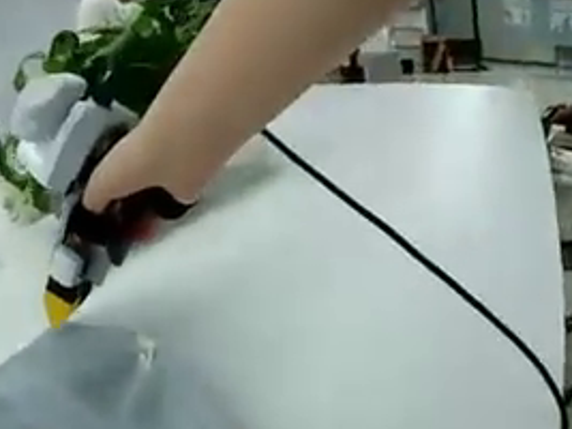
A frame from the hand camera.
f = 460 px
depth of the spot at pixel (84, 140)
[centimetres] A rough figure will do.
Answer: 28cm
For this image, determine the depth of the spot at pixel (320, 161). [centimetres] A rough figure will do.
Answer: 71cm
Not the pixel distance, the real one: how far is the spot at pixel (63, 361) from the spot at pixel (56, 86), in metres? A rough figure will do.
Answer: 0.21m
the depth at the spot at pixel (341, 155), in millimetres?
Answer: 728mm
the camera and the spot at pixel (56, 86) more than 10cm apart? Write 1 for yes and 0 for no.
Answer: 1
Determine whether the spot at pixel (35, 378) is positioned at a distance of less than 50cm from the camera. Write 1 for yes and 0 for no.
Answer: 1
